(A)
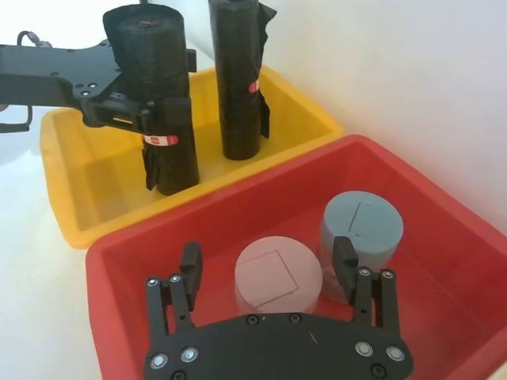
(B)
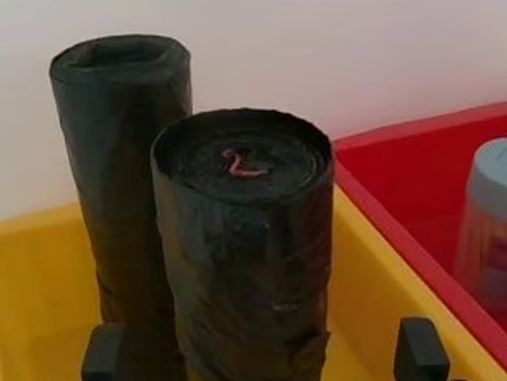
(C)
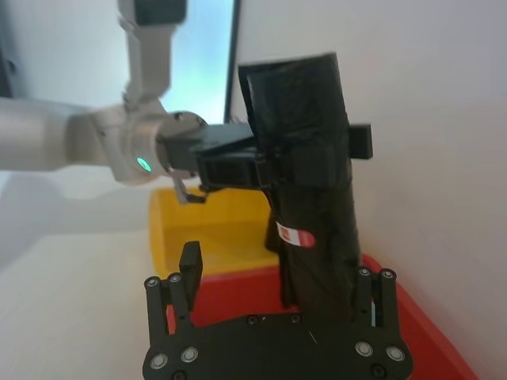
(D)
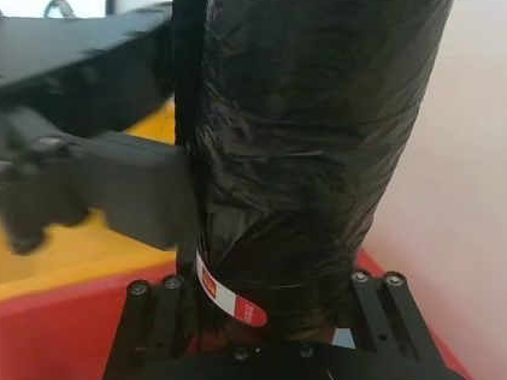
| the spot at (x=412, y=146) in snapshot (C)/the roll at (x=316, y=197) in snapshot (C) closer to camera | roll at (x=316, y=197) in snapshot (C) |
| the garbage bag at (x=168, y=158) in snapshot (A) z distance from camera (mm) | 279 |
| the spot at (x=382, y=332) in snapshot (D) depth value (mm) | 131 |
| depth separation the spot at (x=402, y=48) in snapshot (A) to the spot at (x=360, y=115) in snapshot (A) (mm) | 66 |
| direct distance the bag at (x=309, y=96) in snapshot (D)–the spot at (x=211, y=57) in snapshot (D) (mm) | 21 |
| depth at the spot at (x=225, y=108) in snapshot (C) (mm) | 889 |
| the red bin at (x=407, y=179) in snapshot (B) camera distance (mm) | 387 |
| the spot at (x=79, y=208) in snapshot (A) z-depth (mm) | 237 |
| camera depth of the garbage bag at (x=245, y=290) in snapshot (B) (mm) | 154 |
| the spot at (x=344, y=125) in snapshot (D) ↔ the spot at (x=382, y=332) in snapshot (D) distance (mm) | 69 |
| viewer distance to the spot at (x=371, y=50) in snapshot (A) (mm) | 274 |
